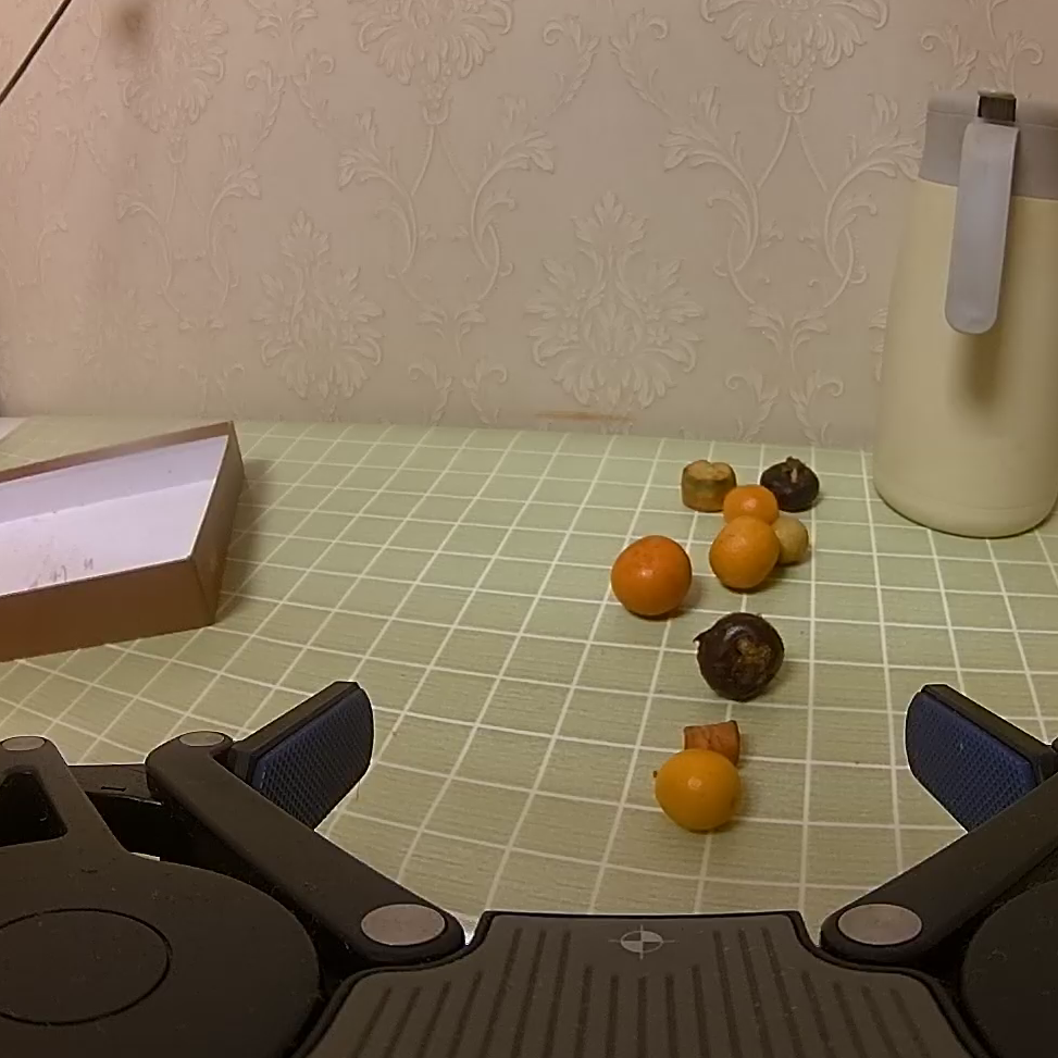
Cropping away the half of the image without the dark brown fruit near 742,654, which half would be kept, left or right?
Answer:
Right
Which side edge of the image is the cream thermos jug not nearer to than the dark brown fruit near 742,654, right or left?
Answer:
Left
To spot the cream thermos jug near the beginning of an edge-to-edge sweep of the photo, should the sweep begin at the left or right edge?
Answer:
Right
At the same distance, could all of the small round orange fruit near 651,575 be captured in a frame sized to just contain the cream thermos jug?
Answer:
Yes
